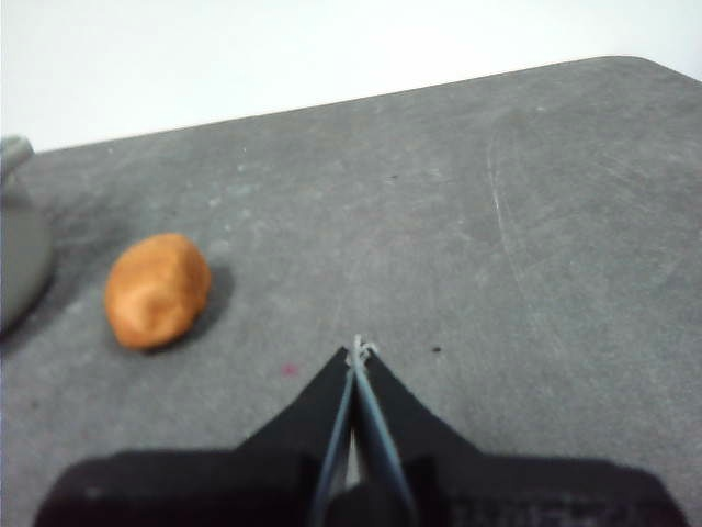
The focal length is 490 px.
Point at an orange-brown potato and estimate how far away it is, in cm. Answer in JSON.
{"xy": [157, 288], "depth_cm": 30.5}
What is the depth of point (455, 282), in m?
0.341
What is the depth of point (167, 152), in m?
0.652
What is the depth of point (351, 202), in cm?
46.2
